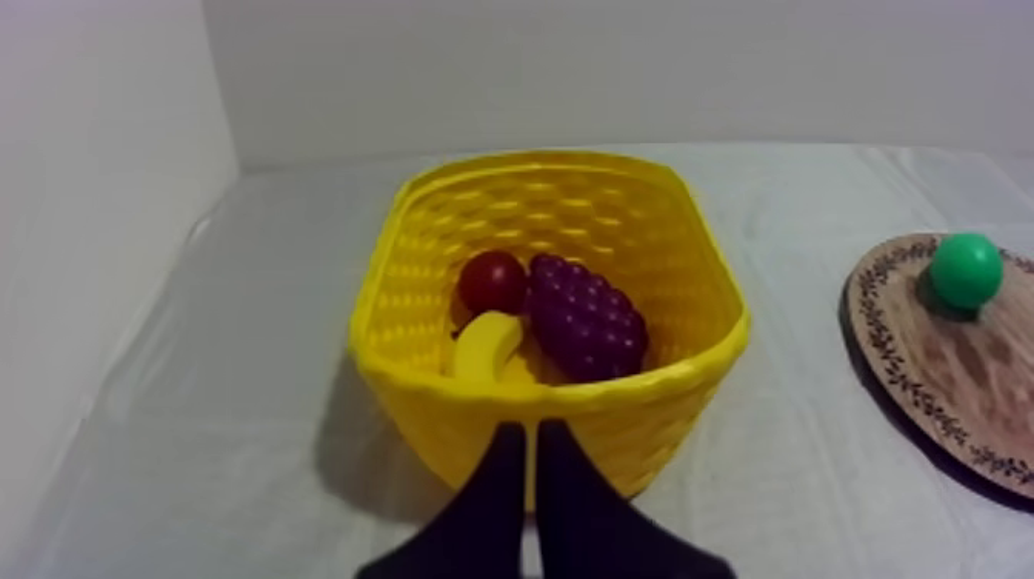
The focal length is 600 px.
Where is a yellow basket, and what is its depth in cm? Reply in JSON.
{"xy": [597, 208], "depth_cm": 42.5}
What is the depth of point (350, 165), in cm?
69.9
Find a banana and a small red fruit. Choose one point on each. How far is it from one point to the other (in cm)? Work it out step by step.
Banana: pixel (490, 338), depth ≈ 39.3 cm
Small red fruit: pixel (493, 277), depth ≈ 41.7 cm
Difference across the image ≈ 4.0 cm
Depth difference = 41.7 − 39.3 = 2.4 cm
Straight-line distance = √(difference across the image² + depth difference²) = √(4.0² + 2.4²) = 4.7 cm
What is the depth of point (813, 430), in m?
0.336
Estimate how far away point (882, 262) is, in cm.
45.1
